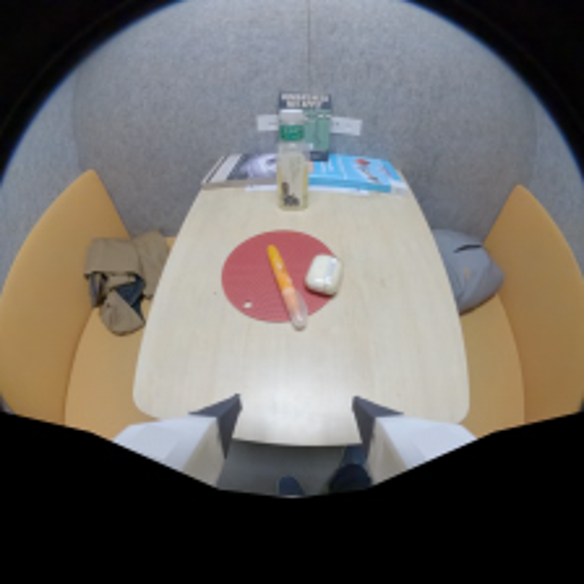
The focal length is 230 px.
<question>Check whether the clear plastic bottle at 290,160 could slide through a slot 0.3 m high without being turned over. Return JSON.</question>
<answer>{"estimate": true}</answer>
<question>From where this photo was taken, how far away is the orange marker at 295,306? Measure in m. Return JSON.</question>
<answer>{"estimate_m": 0.274}</answer>
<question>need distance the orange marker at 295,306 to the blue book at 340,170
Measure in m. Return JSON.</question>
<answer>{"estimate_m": 0.411}</answer>
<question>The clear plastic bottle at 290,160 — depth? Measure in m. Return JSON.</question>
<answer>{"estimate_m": 0.341}</answer>
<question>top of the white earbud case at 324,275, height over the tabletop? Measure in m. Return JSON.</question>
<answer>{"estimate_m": 0.028}</answer>
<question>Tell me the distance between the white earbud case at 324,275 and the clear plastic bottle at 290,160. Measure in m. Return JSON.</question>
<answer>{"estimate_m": 0.214}</answer>
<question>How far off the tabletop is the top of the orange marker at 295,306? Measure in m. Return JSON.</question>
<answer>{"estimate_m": 0.021}</answer>
